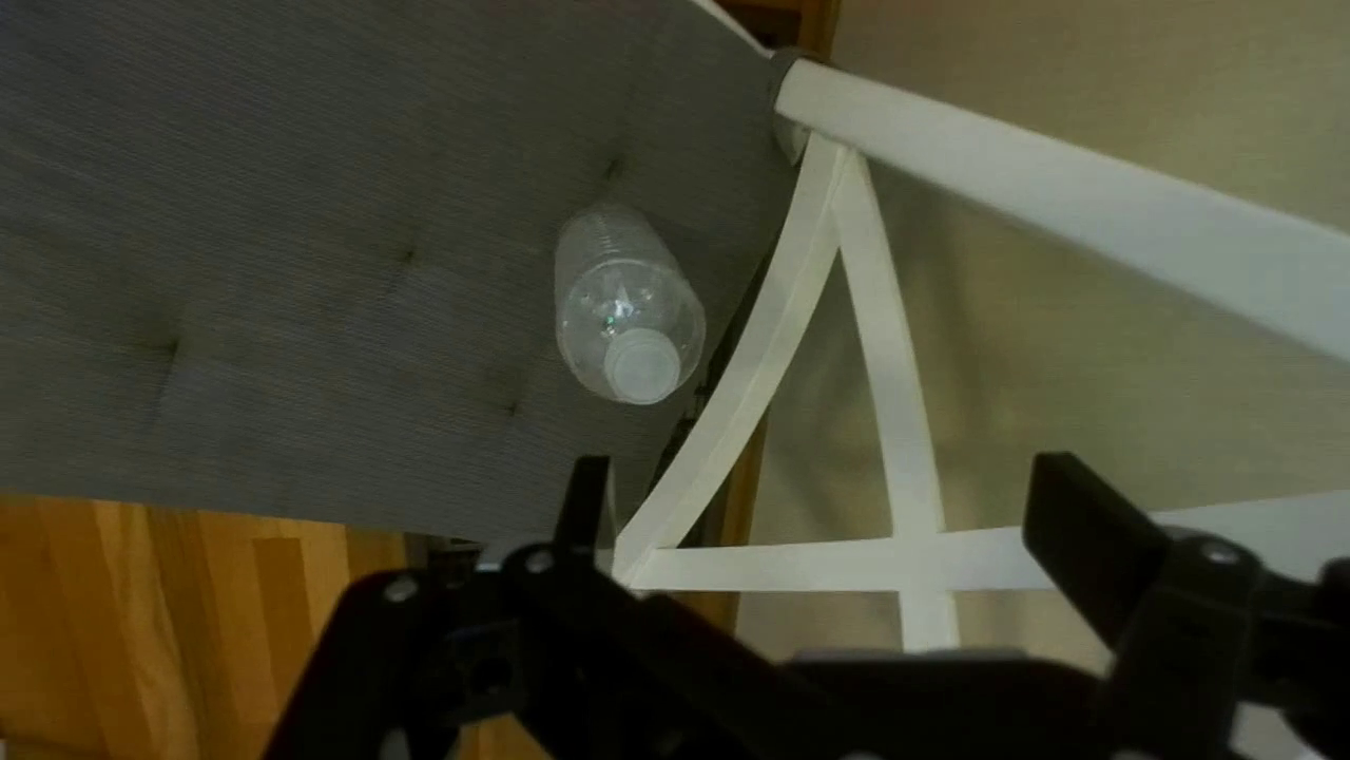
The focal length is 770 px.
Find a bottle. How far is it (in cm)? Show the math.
Position in the image: (630, 309)
Edge pixels: (558, 343), (680, 271)
Span in the image = sqrt((680 - 558)^2 + (343 - 271)^2) = 142 px
Actual span ≈ 5.9 cm
Distance from the camera = focal length * actual span / span in the image = 770 * 5.9 / 142 = 32.0 cm
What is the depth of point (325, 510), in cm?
49.5
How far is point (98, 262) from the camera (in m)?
0.402
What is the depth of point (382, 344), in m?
0.460
